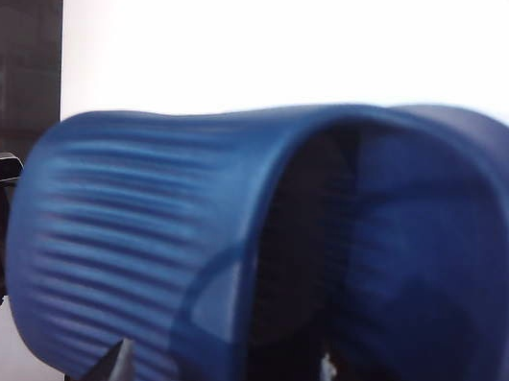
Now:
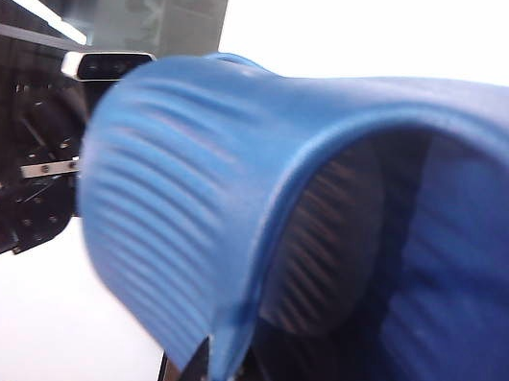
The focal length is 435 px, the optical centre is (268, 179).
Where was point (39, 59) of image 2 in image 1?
out of view
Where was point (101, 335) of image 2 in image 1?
out of view
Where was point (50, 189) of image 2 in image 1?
out of view
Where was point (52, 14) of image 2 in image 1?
out of view
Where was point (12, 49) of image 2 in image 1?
out of view
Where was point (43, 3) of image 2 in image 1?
out of view
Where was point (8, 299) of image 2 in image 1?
out of view
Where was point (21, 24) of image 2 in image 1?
out of view
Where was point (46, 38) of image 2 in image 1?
out of view
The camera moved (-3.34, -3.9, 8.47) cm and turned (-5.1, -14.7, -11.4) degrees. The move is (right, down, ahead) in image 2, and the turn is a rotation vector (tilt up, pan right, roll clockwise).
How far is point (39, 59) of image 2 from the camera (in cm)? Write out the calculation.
In image 1: out of view, so can't triangulate
Depth by eye ≈ 280.7 cm
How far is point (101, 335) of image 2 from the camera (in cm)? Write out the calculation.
In image 1: out of view, so can't triangulate
Depth by eye ≈ 110.5 cm
